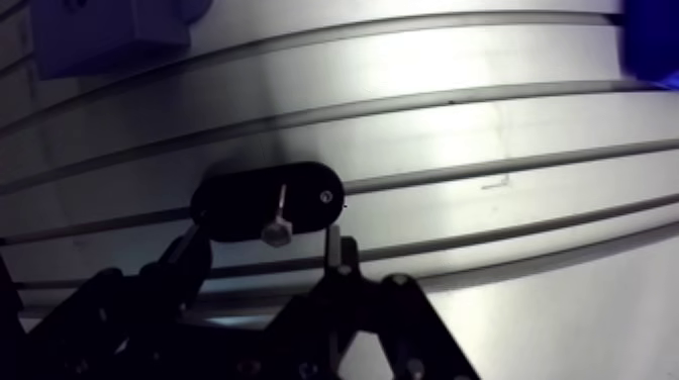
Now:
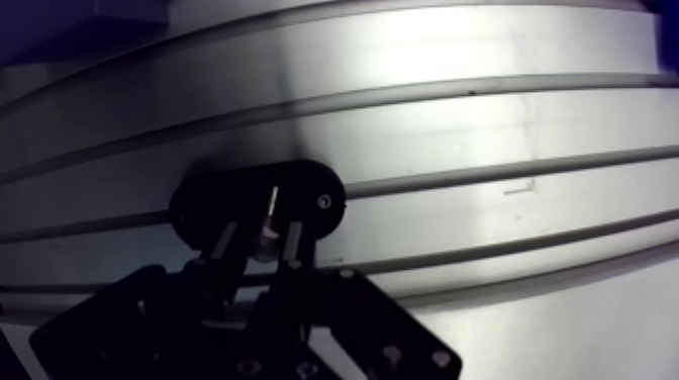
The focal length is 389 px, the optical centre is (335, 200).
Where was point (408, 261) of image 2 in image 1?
[399, 249]
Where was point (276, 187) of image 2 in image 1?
[284, 185]
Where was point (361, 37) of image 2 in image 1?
[355, 57]
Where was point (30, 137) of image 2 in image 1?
[58, 143]
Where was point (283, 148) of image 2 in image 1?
[290, 152]
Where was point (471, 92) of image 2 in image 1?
[450, 102]
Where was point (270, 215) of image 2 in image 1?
[281, 208]
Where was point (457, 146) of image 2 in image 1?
[439, 148]
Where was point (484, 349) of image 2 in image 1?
[470, 328]
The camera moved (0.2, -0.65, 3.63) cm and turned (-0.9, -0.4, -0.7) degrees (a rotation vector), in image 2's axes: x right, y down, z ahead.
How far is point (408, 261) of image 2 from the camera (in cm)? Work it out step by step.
In image 1: (399, 249)
Lens distortion: small
Corrected for the turn = (399, 249) rotated by (0.9, 0.4, 0.7) degrees = (401, 244)
Shift in y = 244 - 261 = -17 px
Pixels from centre = 244 - 200 = 44 px
Depth = (focal length * move down - pixels from centre * move ahead) / shift = (389 * (-0.65) - 44 * 3.63) / (-17) = (-252.85 - 159.72) / (-17) = -412.57 / (-17) = 24.3 cm
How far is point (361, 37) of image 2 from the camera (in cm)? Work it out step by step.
In image 1: (355, 57)
Lens distortion: too large to triangulate
Estimated depth: about 18.7 cm
